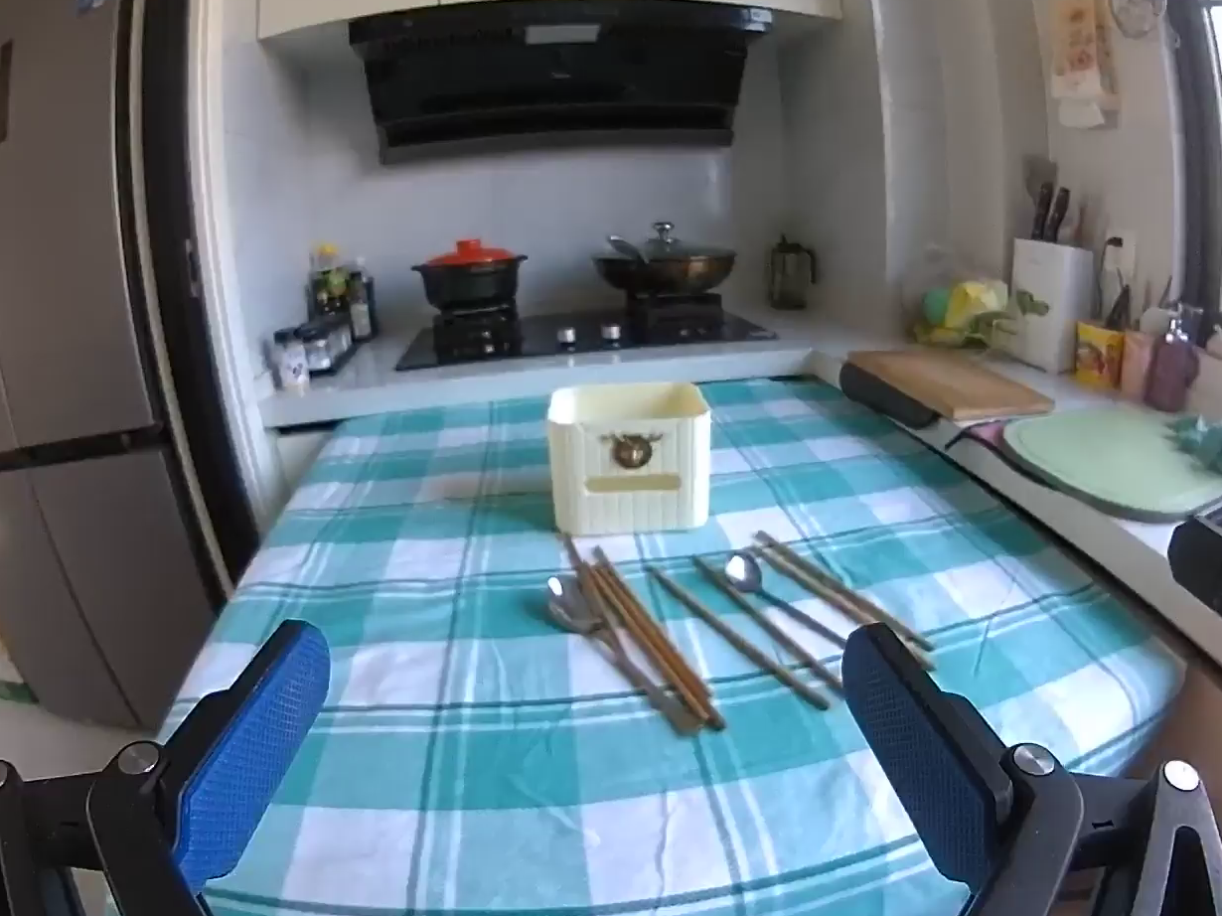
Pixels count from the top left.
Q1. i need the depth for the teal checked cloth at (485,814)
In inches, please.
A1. 12.7 inches

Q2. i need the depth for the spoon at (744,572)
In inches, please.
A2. 20.9 inches

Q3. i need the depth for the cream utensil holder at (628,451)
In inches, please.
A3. 23.5 inches

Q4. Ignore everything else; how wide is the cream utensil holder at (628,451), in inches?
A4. 6.3 inches

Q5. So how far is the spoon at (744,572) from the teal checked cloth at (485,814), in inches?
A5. 12.3 inches

